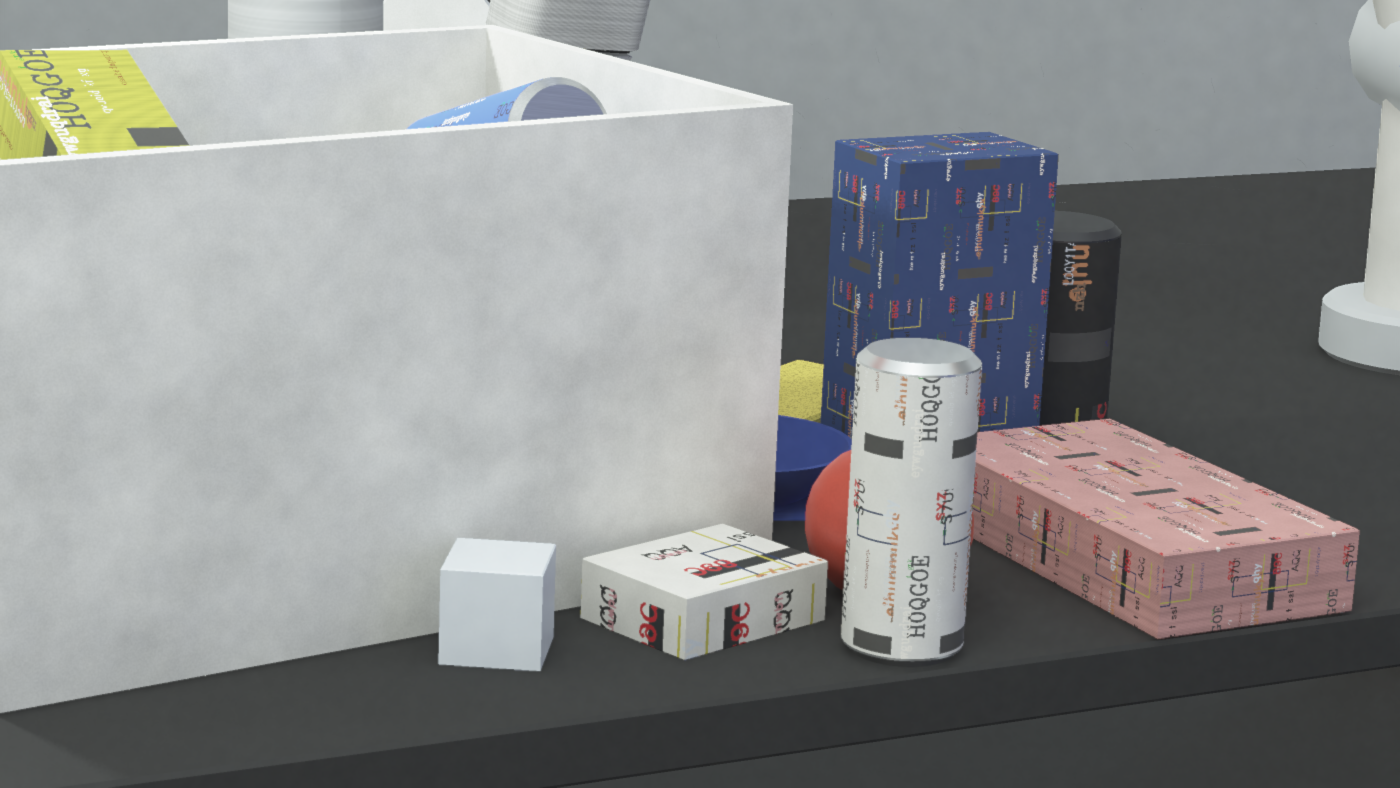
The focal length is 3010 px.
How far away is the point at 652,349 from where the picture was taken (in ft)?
4.377

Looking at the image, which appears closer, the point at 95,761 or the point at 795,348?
the point at 95,761

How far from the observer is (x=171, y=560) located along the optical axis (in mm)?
1219

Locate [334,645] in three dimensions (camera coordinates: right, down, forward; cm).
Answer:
(-15.5, 10.7, 127.4)

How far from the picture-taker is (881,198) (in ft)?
4.903

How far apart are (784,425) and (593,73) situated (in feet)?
0.719

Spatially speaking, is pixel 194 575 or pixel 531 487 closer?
pixel 194 575

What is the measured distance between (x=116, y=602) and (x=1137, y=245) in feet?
3.662

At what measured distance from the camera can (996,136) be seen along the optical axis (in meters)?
1.558

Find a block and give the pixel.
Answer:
(497, 604)

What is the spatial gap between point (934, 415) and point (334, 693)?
0.897ft

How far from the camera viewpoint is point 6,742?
3.819 feet

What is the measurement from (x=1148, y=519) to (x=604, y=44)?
52.6 centimetres

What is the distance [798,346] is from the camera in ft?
6.004

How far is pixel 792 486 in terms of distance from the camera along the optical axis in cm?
147.3

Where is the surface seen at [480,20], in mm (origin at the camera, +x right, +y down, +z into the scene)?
(-138, -236, 1897)

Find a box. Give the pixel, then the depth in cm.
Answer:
(703, 590), 128.5 cm

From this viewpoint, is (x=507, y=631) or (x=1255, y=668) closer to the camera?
(x=507, y=631)

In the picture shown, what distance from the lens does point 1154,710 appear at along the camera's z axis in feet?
10.359
